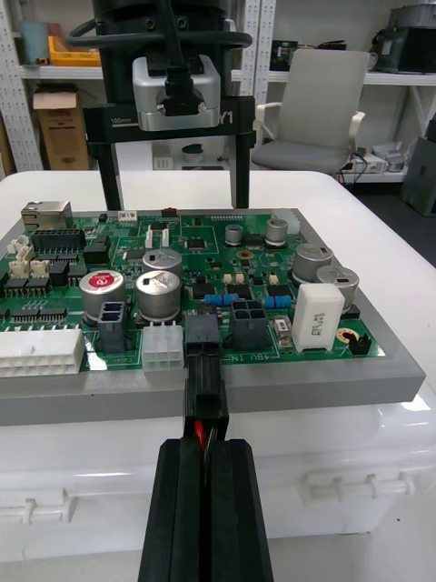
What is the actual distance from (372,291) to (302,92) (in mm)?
1961

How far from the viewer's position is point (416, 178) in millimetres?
2548

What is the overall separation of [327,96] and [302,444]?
220.6 centimetres

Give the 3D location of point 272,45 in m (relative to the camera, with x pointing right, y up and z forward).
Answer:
(0.372, 1.570, 2.262)

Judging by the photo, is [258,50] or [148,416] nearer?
[148,416]

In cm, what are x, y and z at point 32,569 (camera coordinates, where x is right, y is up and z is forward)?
(-9.9, -15.2, 19.2)

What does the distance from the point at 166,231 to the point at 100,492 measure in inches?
5.57

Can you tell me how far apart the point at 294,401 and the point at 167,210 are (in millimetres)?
162

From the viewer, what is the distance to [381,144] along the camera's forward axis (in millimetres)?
2930

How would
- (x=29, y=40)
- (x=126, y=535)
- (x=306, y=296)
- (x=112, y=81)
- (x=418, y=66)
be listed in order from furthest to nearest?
(x=418, y=66), (x=29, y=40), (x=112, y=81), (x=126, y=535), (x=306, y=296)

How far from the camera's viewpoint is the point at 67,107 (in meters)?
2.181

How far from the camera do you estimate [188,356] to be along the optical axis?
12.3 cm

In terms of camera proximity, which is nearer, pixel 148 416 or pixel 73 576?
pixel 148 416

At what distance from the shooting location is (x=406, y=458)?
0.500 feet

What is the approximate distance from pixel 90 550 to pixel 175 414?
13.3cm

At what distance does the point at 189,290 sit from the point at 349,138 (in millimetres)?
2083

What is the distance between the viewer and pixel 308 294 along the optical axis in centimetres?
12.4

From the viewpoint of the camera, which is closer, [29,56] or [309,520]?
[309,520]

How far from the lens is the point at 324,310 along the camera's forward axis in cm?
12.4

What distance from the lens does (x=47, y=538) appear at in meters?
0.180

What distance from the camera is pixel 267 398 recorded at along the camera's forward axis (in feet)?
0.406

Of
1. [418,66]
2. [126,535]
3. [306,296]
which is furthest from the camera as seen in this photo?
[418,66]

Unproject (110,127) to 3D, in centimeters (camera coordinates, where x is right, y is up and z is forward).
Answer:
(-6.5, 10.1, 22.1)
